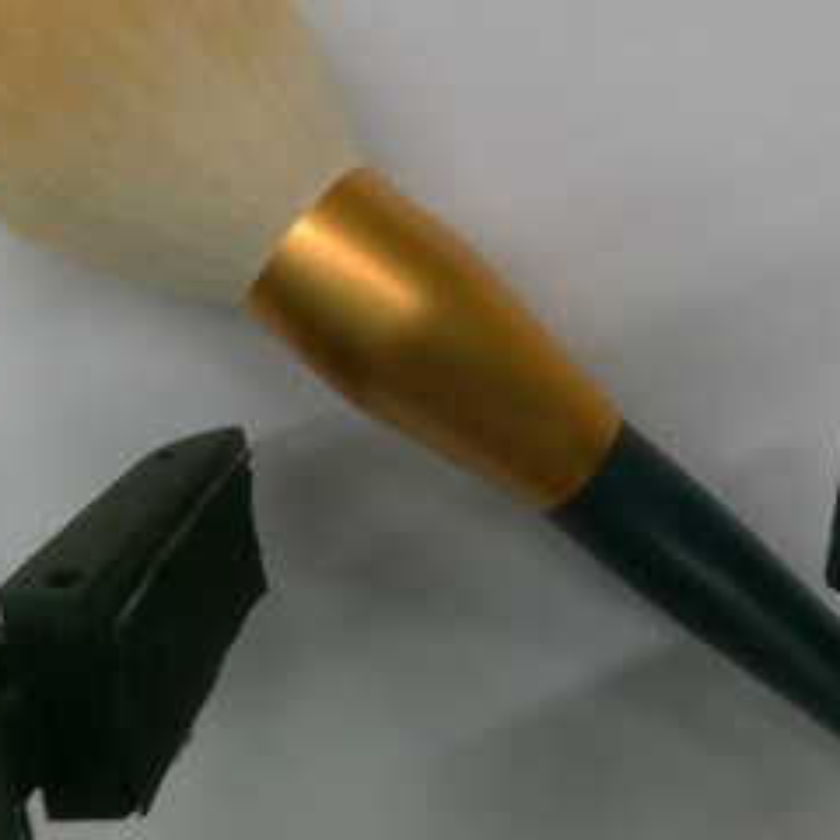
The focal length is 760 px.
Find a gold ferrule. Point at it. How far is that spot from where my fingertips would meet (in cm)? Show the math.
Where the fingertips would meet: at (535, 471), depth ≈ 11.4 cm
Gold ferrule: at (379, 295), depth ≈ 8.5 cm
Forward = object depth - fingertip depth = 8.5 - 11.4 = -2.9 cm
Right of the fingertips ≈ -2.0 cm
Down from the fingertips ≈ -2.1 cm
Total distance = √(forward² + right² + down²) = √((-2.9)² + (-2.0)² + (-2.1)²) = 4.1 cm
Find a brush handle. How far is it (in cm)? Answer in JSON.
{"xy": [642, 516], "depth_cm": 9.7}
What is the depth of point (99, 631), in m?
0.058
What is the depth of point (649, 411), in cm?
11.3
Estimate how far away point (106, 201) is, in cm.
7.9
